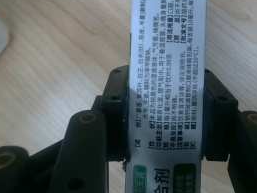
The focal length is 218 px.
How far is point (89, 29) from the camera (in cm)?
17.9
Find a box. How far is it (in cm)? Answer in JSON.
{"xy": [168, 29], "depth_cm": 8.1}
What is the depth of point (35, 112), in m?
0.179
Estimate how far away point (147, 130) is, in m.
0.082
